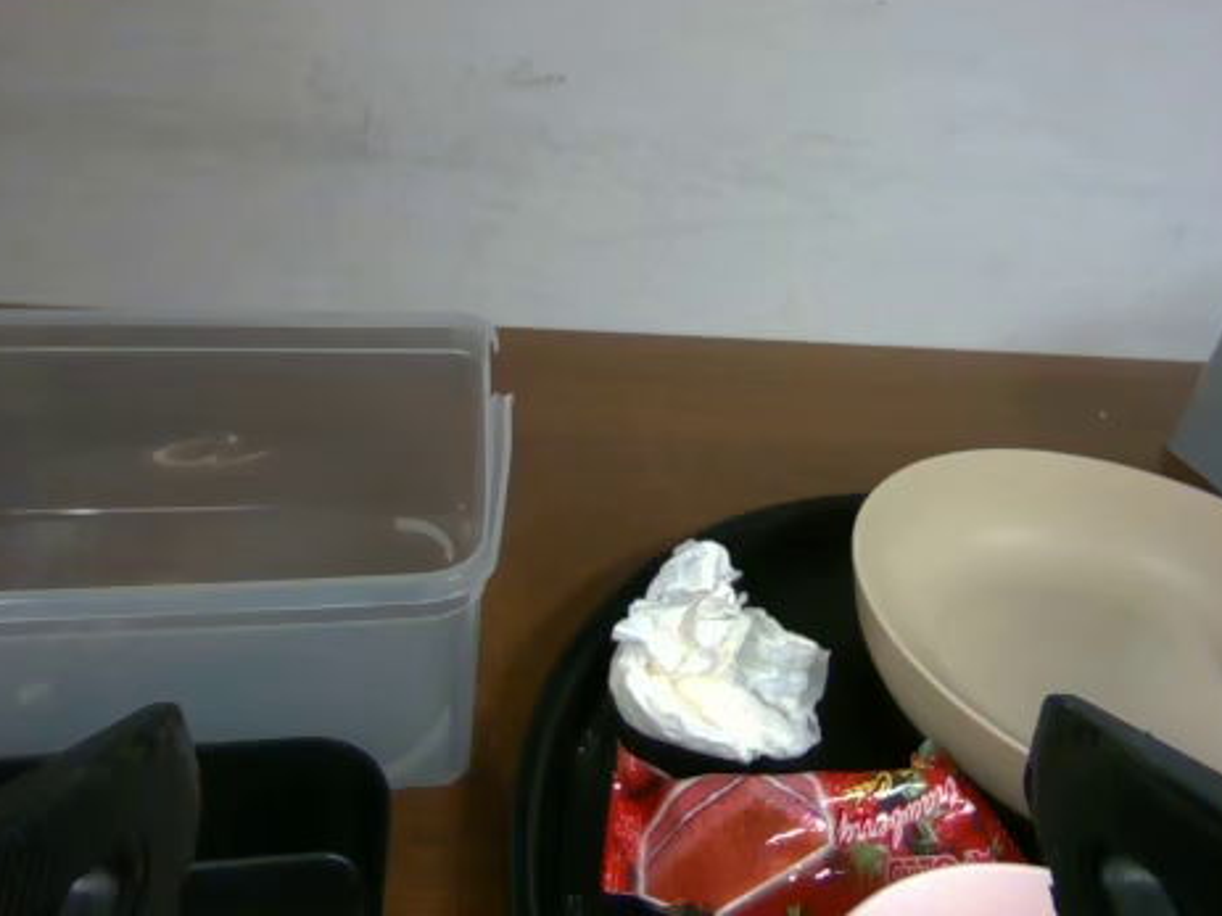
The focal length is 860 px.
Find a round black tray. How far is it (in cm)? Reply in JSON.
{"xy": [790, 542], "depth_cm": 41.1}
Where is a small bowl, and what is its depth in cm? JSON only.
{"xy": [1067, 574], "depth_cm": 39.3}
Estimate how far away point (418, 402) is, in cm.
38.8
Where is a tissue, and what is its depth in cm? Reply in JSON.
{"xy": [719, 677], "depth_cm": 29.7}
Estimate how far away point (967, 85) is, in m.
0.554
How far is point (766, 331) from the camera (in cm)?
63.7
